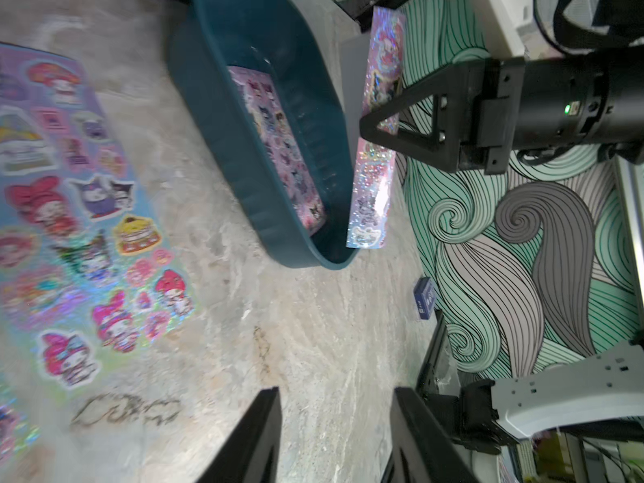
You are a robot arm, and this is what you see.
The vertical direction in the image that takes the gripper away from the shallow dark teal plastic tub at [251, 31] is down.
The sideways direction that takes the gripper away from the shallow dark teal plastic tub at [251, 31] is right.
